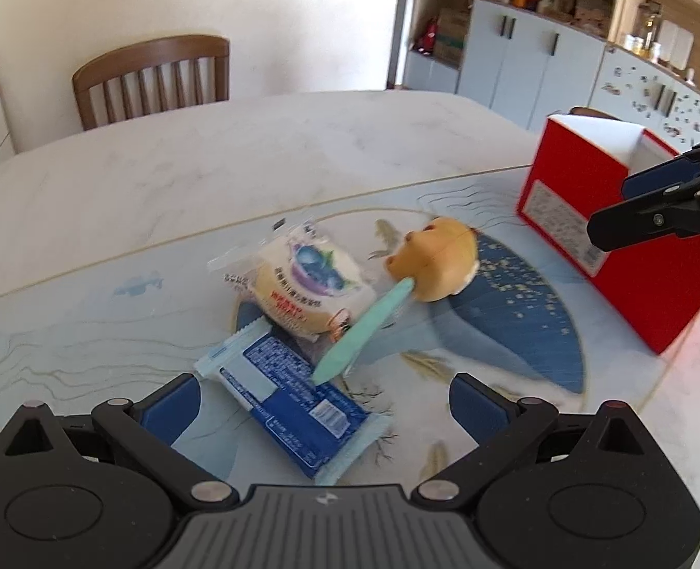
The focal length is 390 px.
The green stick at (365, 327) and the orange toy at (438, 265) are 6.1 cm apart.
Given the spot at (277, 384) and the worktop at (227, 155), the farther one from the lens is the worktop at (227, 155).
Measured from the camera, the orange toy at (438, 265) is 22.8 cm away.
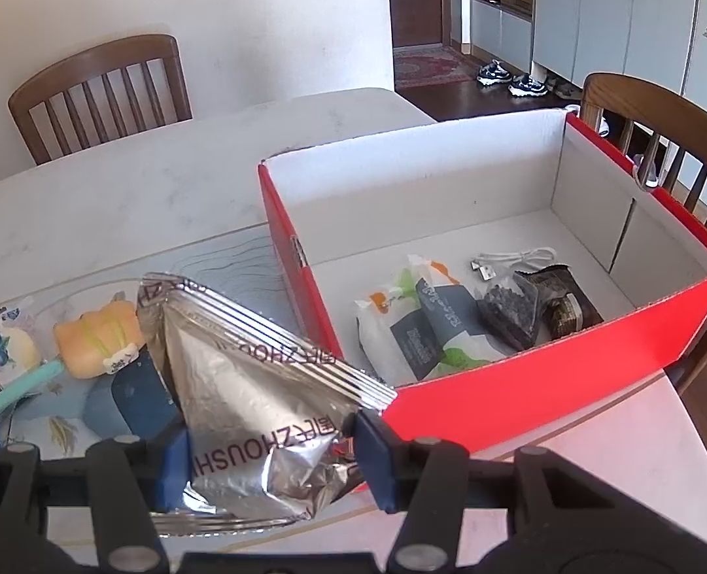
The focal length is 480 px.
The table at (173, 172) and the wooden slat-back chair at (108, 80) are 76.7 cm apart.
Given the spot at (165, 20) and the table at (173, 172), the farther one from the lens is the spot at (165, 20).
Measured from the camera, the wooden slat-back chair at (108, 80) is 105.8 cm away.
